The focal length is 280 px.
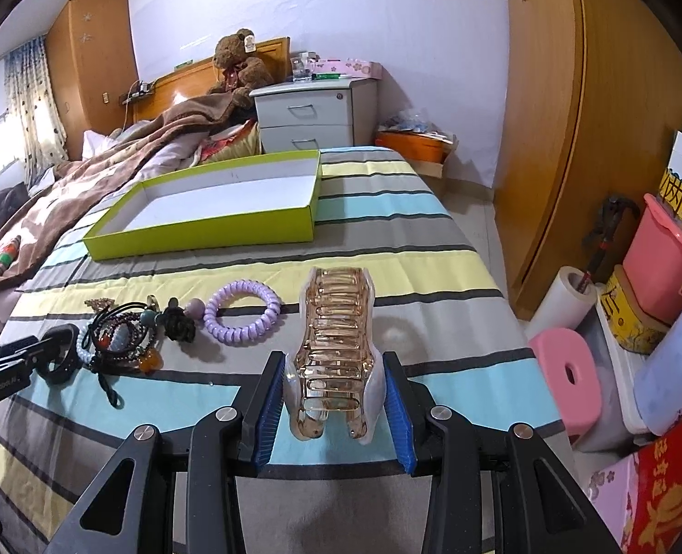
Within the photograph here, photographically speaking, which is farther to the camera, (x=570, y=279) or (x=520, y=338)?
(x=570, y=279)

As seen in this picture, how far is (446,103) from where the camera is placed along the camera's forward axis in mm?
1088

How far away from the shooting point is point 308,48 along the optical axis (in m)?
1.08

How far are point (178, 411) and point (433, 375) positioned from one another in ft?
0.47

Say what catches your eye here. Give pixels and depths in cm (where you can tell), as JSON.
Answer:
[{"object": "purple coil tie", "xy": [243, 319]}, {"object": "green box", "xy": [203, 233], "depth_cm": 22.7}, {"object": "striped tabletop", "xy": [425, 302], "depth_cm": 18.0}]

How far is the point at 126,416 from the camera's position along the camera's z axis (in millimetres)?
120

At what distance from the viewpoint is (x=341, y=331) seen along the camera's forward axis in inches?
4.62

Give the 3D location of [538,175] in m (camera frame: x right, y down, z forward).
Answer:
(0.532, -0.279, 0.591)

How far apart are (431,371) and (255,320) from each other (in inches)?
4.42

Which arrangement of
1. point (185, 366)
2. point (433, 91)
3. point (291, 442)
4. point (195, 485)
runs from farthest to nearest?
1. point (433, 91)
2. point (185, 366)
3. point (291, 442)
4. point (195, 485)

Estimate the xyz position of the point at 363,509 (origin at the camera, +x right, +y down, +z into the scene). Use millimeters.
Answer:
(11, 101, 93)

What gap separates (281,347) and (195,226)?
5.51 inches

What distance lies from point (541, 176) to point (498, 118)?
72.3 cm

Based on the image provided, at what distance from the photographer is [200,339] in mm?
165

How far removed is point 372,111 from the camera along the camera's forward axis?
110.9cm

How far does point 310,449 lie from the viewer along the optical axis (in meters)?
0.12

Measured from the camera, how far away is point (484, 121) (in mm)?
1076

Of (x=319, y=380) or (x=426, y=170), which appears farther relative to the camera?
(x=426, y=170)
